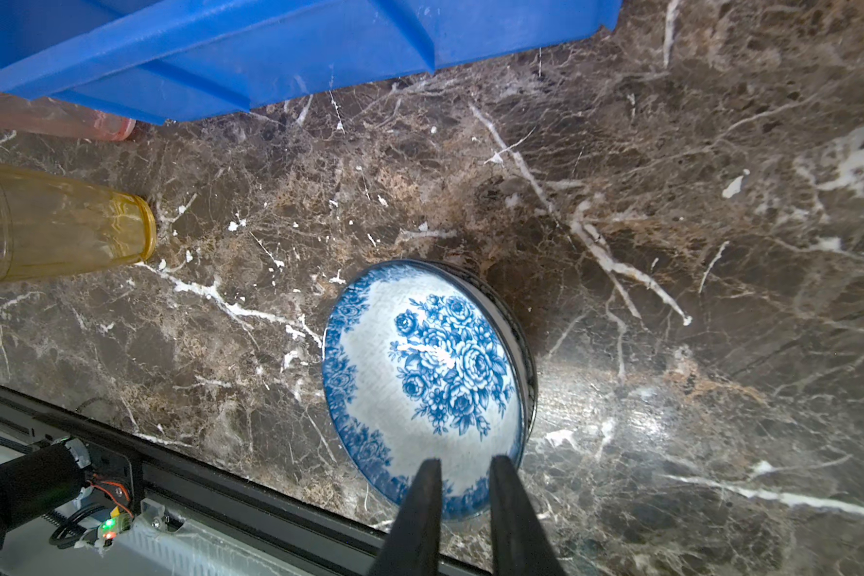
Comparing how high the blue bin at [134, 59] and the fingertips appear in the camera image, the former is higher.
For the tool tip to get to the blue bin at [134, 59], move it 16.2 centimeters left, 11.0 centimeters up and 13.3 centimeters forward.
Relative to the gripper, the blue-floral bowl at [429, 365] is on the left.
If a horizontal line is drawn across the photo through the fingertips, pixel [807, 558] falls below it.
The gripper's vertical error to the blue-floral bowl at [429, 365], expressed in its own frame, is 4.2 centimeters down.
